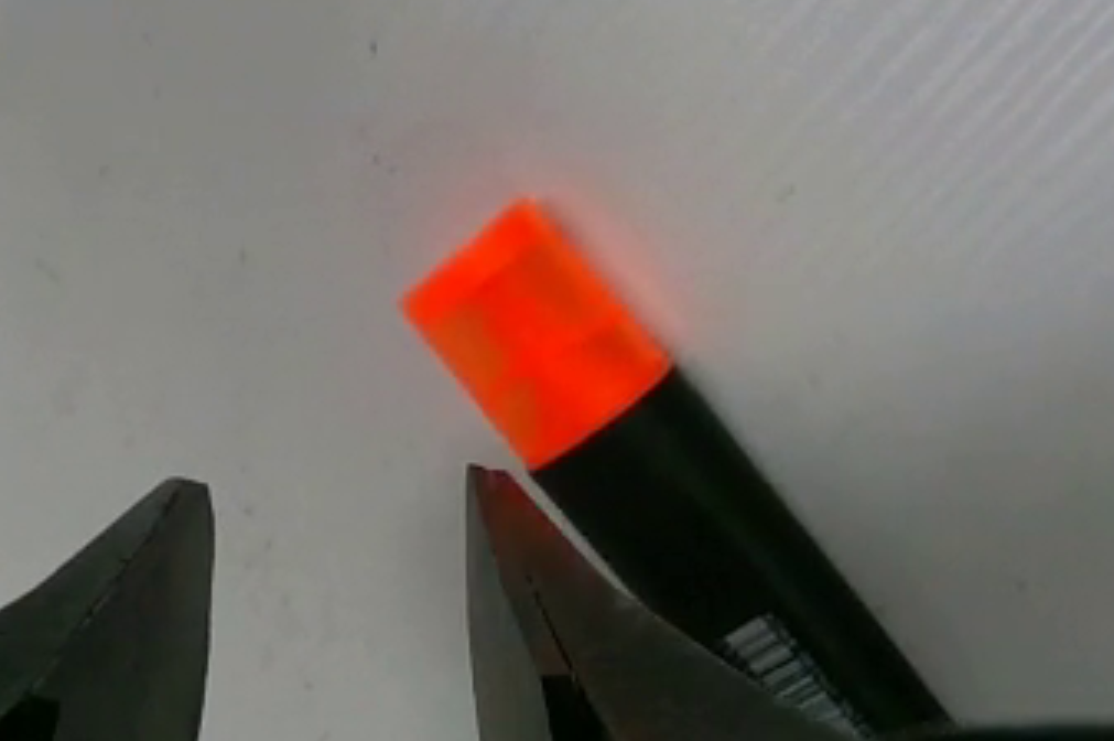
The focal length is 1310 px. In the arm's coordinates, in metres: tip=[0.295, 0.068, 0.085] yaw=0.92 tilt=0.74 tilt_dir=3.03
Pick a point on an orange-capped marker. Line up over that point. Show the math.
Orange-capped marker: at (543, 342)
Spot straight below the gripper: (490, 388)
Gap right in the picture ≈ 0.008 m
Gap up in the picture ≈ 0.007 m
Picture right, in the arm's axes = (cos(yaw), sin(yaw)) = (cos(0.92), sin(0.92)) = (0.606, 0.796)
Picture up, in the arm's axes = (-sin(yaw), cos(yaw)) = (-0.796, 0.606)
Move = gap right * picture right + gap up * picture up = 0.008 * (0.606, 0.796) + 0.007 * (-0.796, 0.606) = (-0.001, 0.011) m
Goal = tip + move = (0.295, 0.068) + (-0.001, 0.011) = (0.294, 0.079) m
Length of the move = sqrt((-0.001)^2 + 0.011^2) = 0.011 m
Lined up before the move (within 0.02 m)? 0.011 < 0.02, so yes
